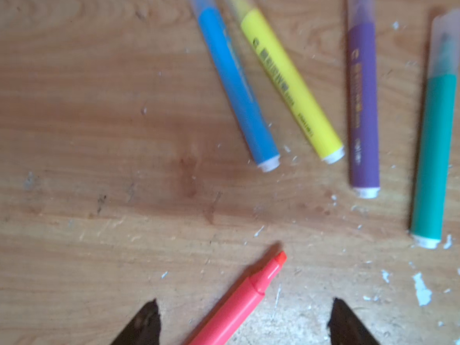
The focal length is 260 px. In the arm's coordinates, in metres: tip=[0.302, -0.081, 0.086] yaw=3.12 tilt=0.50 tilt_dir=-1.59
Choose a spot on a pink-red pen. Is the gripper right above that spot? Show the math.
Pink-red pen: pixel (224, 325)
Spot straight below the gripper: (238, 254)
Error right in the picture ≈ -0.009 m
Error up in the picture ≈ -0.038 m
Picture right, in the arm's axes = (cos(yaw), sin(yaw)) = (cos(3.12), sin(3.12)) = (-1.000, 0.022)
Picture up, in the arm's axes = (-sin(yaw), cos(yaw)) = (-0.022, -1.000)
Move = error right × picture right + error up × picture up = -0.009 × (-1.000, 0.022) + (-0.038) × (-0.022, -1.000) = (0.010, 0.038) m
Goal = tip + move = (0.302, -0.081) + (0.010, 0.038) = (0.312, -0.043) m
Distance to move = √(0.010² + 0.038²) = 0.039 m
Lined up (within 0.02 m)? 0.039 ≥ 0.02, so no
